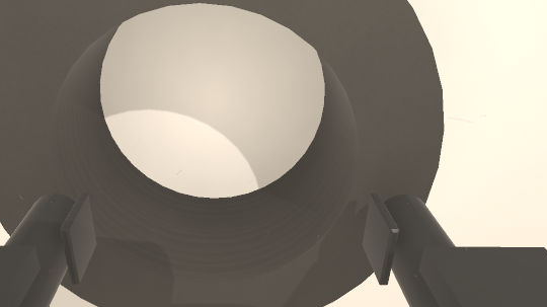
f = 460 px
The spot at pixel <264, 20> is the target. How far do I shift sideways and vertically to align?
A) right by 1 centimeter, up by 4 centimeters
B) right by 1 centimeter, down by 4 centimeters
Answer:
A) right by 1 centimeter, up by 4 centimeters
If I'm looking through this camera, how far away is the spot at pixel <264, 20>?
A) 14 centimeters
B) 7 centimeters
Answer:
A) 14 centimeters
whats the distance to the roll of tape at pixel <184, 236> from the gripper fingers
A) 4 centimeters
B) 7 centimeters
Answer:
A) 4 centimeters
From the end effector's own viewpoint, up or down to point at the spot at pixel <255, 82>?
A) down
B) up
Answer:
B) up
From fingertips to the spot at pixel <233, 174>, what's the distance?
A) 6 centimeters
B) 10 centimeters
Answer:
A) 6 centimeters
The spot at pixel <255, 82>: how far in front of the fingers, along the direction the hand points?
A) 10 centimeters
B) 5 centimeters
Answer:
B) 5 centimeters
